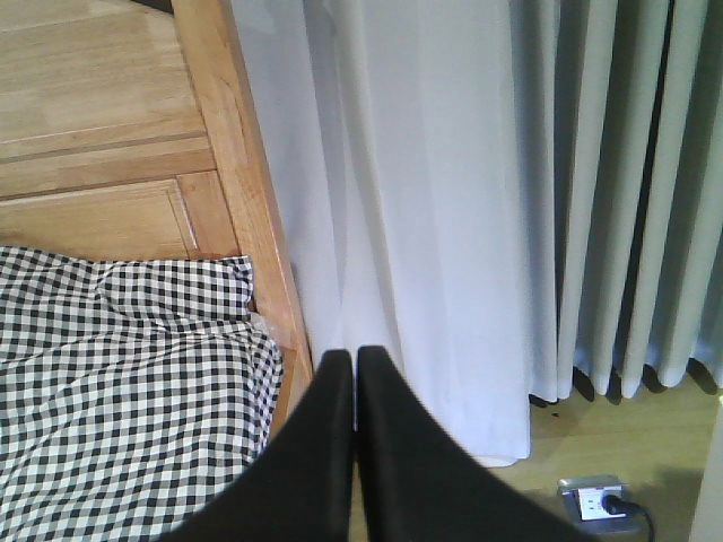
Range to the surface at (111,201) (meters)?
0.866
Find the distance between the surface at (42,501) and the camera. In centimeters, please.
63.1
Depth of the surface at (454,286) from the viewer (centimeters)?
100.2
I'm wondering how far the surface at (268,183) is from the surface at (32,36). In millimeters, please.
365
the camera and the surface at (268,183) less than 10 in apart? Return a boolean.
False
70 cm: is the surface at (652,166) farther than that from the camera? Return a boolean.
True
